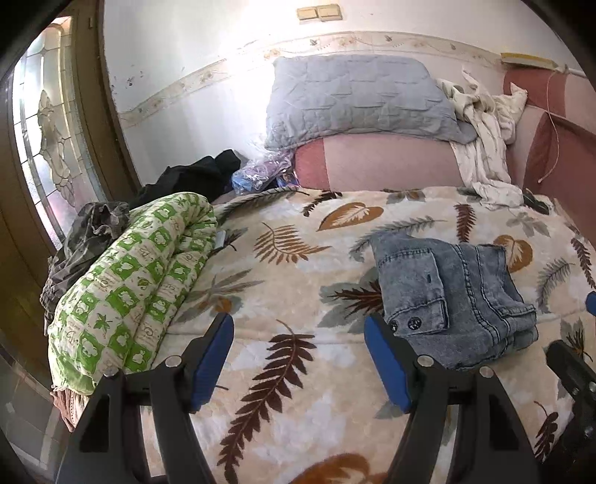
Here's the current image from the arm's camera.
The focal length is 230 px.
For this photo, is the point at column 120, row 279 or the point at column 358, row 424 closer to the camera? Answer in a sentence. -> The point at column 358, row 424 sits closer.
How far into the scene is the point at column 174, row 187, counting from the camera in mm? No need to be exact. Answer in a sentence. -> It's about 553 millimeters away.
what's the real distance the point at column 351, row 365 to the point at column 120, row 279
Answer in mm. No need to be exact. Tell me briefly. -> Straight line: 338 millimeters.
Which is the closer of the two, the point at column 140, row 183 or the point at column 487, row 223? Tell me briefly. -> Closer: the point at column 487, row 223
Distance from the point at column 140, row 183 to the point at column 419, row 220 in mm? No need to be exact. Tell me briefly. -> ~1284 millimeters
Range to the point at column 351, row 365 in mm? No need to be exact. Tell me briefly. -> 249 millimeters.
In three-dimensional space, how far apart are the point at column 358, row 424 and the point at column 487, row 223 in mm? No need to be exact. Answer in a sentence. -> That's roughly 530 millimeters.
